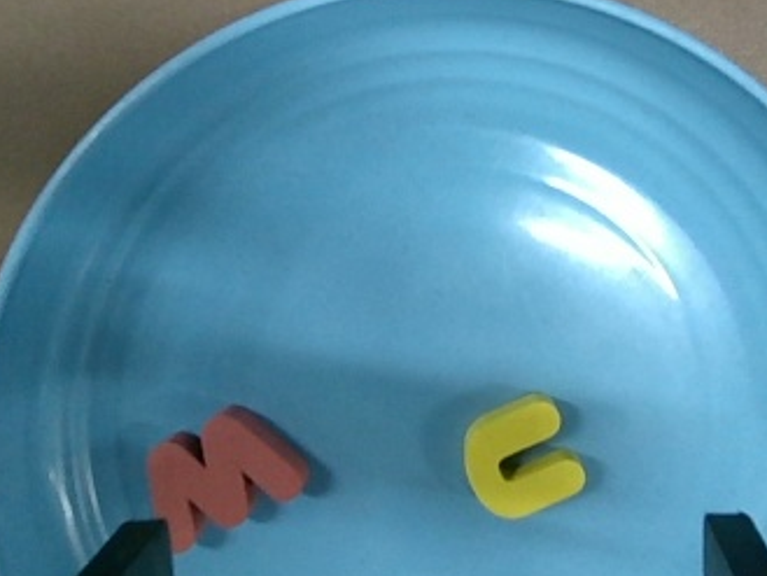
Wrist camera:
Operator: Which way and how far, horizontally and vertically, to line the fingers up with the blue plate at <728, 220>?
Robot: right by 62mm; up by 51mm
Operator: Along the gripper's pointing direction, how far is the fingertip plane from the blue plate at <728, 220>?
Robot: 42mm
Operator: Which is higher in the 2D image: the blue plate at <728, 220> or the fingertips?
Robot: the blue plate at <728, 220>
